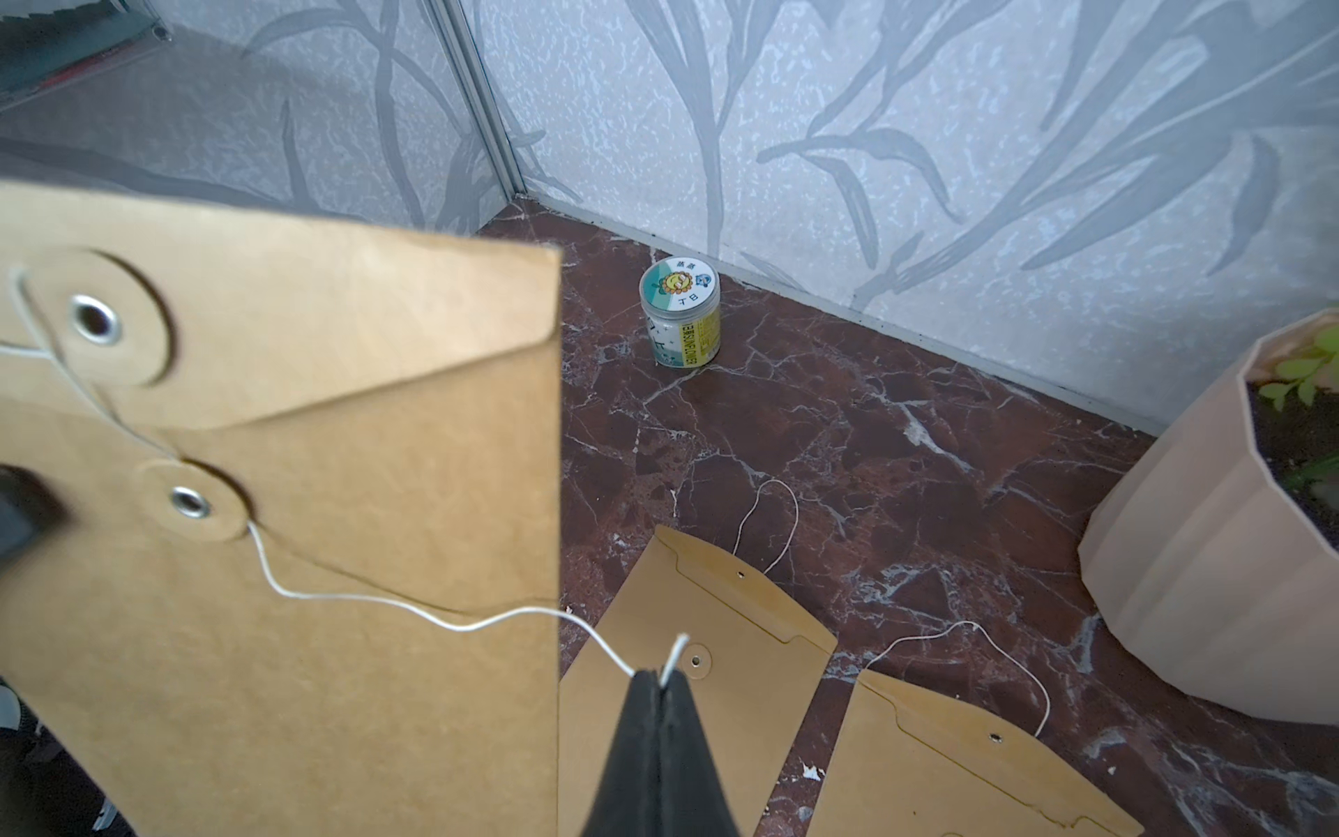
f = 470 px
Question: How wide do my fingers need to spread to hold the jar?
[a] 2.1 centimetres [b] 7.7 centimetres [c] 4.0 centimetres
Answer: [b]

